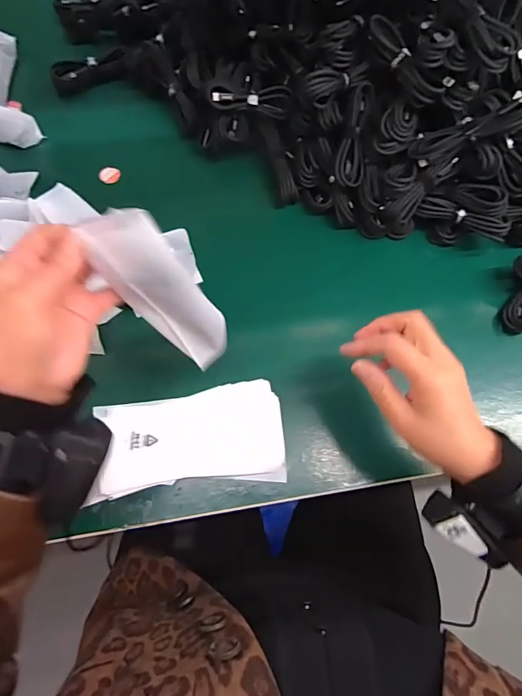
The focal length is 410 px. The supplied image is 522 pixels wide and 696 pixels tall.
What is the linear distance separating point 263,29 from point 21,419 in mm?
515

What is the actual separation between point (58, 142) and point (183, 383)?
0.356m

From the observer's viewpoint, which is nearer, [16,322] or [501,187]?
[16,322]

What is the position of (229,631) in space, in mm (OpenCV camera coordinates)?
(-20, 177, 255)

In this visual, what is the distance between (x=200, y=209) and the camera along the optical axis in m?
0.512

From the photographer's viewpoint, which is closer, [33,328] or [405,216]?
[33,328]

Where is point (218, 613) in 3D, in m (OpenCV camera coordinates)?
(-0.029, 0.183, 0.281)

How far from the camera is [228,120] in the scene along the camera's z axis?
48.0cm

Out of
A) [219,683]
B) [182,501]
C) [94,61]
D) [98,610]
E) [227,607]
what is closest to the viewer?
[219,683]

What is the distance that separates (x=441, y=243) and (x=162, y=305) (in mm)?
362

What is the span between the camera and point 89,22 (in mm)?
560

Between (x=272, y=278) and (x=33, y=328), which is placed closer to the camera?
(x=33, y=328)

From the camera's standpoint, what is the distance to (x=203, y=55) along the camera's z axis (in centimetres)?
50.4

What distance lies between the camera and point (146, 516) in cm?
38.5

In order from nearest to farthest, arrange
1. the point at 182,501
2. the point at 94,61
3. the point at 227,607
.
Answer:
the point at 227,607 → the point at 182,501 → the point at 94,61

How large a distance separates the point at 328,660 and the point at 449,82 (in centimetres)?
50.0

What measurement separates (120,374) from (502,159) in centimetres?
47.6

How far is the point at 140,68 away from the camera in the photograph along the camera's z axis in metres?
0.536

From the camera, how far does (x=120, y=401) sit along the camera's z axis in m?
0.457

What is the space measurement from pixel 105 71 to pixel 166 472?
52.6 centimetres

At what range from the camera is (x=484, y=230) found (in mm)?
465

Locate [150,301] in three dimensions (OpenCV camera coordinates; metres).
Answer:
(-0.081, -0.034, 0.299)

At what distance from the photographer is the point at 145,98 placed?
566 millimetres
